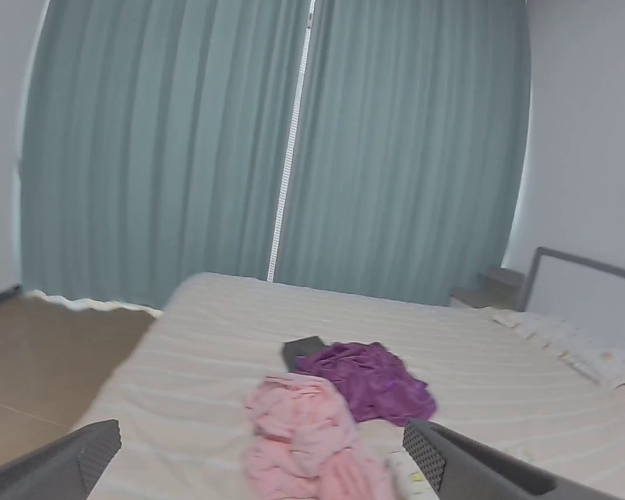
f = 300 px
The additional distance from the camera to the point at (x=204, y=247), beyond the point at (x=335, y=394), is 1.17 metres.
The distance from the camera to the point at (x=271, y=25) is 1.50 metres.
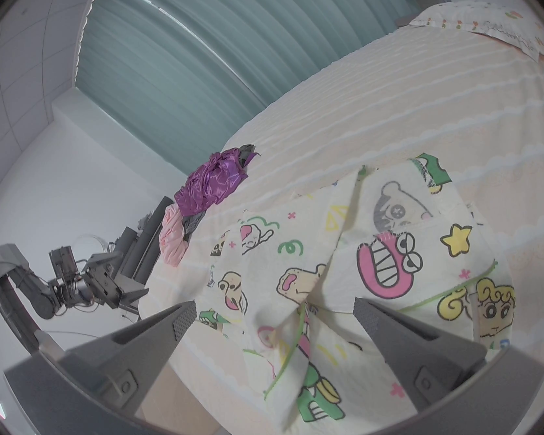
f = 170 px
The additional distance from the camera to the point at (x=190, y=156), beyond the point at (x=346, y=368), is 1.96 metres.
The distance from the camera to the point at (x=363, y=314) is 0.08 metres.
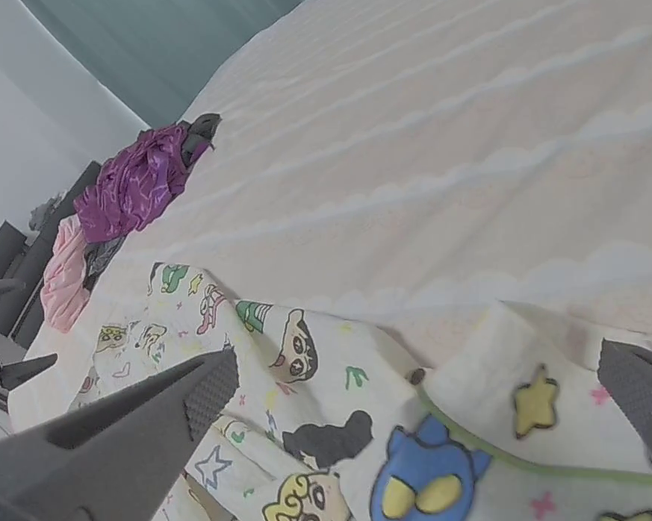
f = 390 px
The additional distance from the camera to the point at (x=280, y=328), beyond the point at (x=599, y=252), is 0.12 metres.
The distance from the camera to the point at (x=73, y=360) is 0.59 metres.
